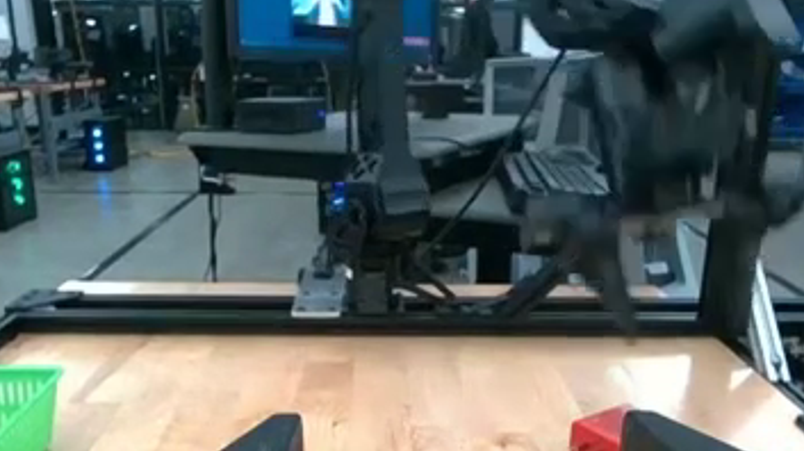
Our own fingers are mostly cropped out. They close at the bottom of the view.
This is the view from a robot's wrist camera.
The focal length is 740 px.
From the gripper's perspective, how far above or below its aim is the red block seen at 595,440?
a. down by 21.1 cm
b. up by 21.1 cm
a
Along the direction of approach, how far does the red block seen at 595,440 lie ahead of the tips?
a. 12.3 cm
b. 25.3 cm
c. 17.6 cm
d. 36.3 cm
d
Is the red block seen at 595,440 positioned to the left or right of the gripper in this frame?
a. right
b. left
a
